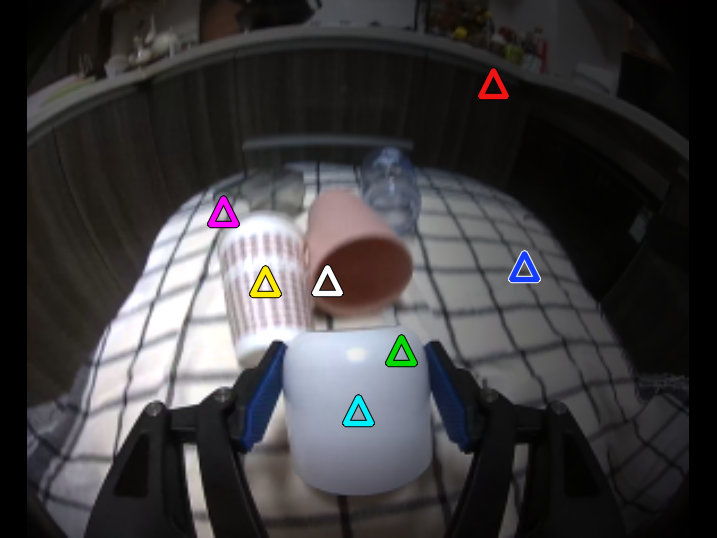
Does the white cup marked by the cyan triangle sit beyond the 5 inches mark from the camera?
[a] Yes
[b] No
b
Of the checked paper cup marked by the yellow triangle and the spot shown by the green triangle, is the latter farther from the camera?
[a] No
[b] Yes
a
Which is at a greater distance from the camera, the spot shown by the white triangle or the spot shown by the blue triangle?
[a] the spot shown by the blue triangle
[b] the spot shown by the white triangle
a
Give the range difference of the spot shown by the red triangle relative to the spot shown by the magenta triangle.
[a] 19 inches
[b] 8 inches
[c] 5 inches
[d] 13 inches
d
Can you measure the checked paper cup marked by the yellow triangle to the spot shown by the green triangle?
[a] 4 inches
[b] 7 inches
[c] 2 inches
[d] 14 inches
a
